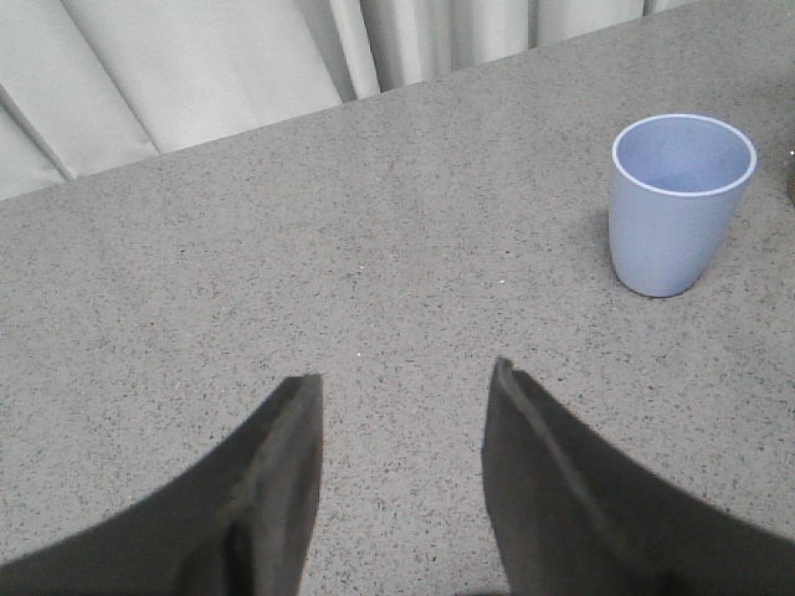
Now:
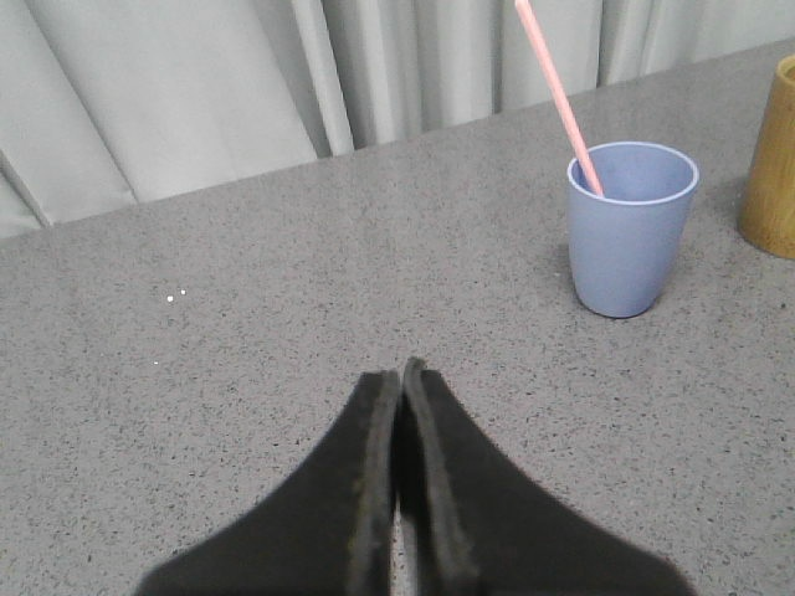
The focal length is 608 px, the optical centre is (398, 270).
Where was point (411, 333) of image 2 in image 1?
[441, 309]
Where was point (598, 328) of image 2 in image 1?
[634, 307]
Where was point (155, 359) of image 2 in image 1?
[188, 331]
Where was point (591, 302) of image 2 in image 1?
[629, 280]
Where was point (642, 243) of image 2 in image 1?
[688, 231]
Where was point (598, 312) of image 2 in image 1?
[635, 290]
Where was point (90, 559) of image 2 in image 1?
hidden
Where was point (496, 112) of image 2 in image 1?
[531, 46]
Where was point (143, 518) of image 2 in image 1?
hidden
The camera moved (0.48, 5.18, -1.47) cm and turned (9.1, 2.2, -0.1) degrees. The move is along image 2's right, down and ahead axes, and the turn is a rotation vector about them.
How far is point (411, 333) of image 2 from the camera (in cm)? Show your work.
Match in image 1: (441, 309)
Lens distortion: small
Corrected for the turn = (441, 309) rotated by (-9.1, -2.2, 0.1) degrees = (418, 408)
Disparity in y = 408 - 333 = 75 px
Pixels from centre = 408 - 270 = 138 px
Depth = (focal length * move down - pixels from centre * move ahead) / disparity = (608 * 5.18 - 138 * (-1.47)) / 75 = (3149.44 - (-202.86)) / 75 = 3352.3 / 75 = 44.7 cm
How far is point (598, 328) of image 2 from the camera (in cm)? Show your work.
Match in image 1: (634, 307)
Lens distortion: small
Corrected for the turn = (634, 307) rotated by (-9.1, -2.2, 0.1) degrees = (612, 405)
Disparity in y = 405 - 328 = 77 px
Pixels from centre = 405 - 270 = 135 px
Depth = (focal length * move down - pixels from centre * move ahead) / disparity = (608 * 5.18 - 135 * (-1.47)) / 77 = (3149.44 - (-198.45)) / 77 = 3347.89 / 77 = 43.5 cm
